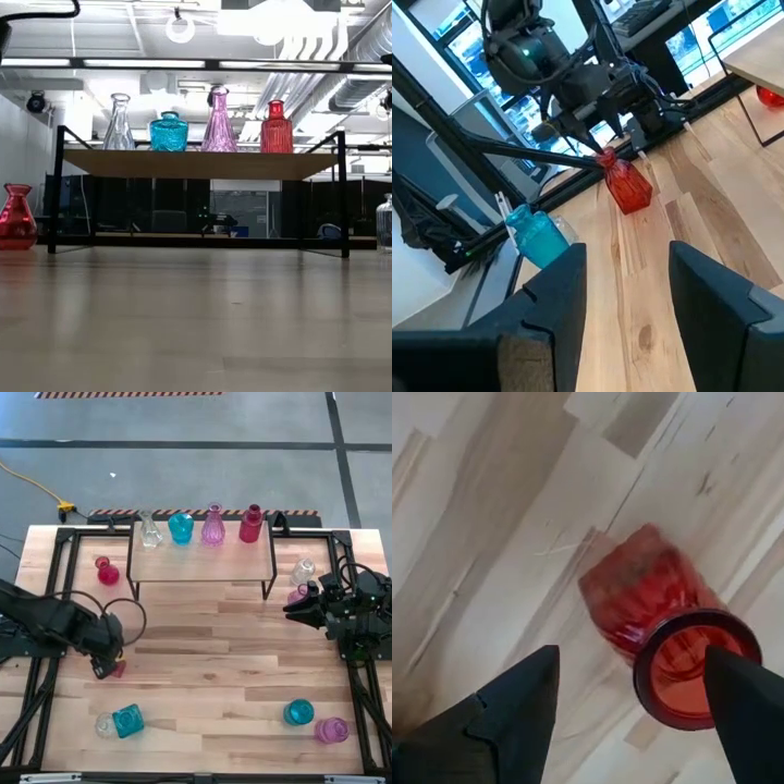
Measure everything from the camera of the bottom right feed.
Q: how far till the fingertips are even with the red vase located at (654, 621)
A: 21 millimeters
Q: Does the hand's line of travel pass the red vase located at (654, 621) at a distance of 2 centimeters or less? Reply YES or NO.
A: YES
